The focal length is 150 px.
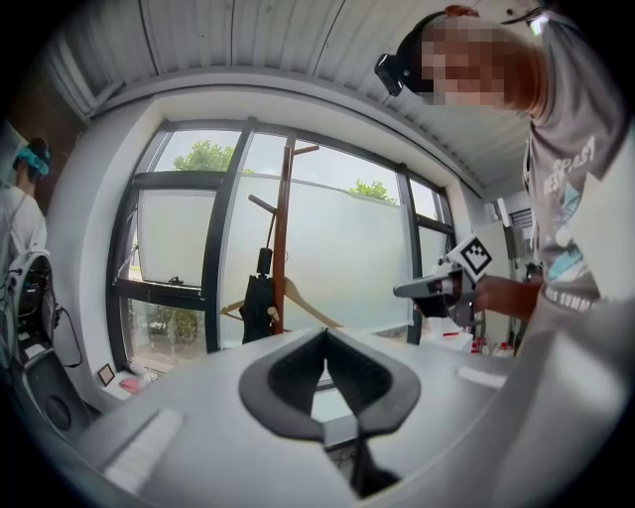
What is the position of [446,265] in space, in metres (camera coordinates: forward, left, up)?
(0.244, -0.251, -0.022)

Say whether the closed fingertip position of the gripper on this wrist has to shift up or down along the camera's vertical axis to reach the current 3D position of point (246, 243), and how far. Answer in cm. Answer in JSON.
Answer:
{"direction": "up", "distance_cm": 12.8}

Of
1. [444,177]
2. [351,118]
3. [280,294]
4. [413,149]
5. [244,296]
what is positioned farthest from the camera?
[444,177]

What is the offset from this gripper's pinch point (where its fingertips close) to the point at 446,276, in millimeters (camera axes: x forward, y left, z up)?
(112, -222, 13)

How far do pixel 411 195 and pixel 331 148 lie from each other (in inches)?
38.55

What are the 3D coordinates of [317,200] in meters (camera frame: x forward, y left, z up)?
(1.181, 0.016, 0.436)

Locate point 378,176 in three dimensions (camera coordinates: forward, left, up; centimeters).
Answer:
(147.5, -64.2, 85.9)

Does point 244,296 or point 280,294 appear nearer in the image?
point 280,294

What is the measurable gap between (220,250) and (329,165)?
1.18 m

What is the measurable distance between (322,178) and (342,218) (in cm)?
41.9

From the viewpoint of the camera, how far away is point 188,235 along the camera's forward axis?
2.886ft

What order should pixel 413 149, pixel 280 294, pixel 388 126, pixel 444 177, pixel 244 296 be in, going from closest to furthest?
1. pixel 280 294
2. pixel 244 296
3. pixel 388 126
4. pixel 413 149
5. pixel 444 177

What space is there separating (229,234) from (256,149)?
0.81 metres

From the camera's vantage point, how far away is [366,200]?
1.33 m

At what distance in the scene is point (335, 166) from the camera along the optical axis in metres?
1.32

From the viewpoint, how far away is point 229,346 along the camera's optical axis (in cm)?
83.7

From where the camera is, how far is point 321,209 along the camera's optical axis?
118.1cm

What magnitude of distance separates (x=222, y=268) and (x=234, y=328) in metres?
0.42

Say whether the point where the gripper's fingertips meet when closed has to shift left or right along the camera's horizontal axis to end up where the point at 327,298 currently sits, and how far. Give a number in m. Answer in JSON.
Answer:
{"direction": "right", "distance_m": 0.052}

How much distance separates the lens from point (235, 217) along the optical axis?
3.206ft

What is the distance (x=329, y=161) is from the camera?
4.288ft

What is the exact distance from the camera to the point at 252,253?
0.98 metres

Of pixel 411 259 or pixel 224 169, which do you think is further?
pixel 411 259

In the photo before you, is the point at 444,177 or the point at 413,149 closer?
the point at 413,149

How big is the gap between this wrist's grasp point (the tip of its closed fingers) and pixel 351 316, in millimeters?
1145

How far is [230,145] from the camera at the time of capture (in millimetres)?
1038

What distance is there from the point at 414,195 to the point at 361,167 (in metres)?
0.79
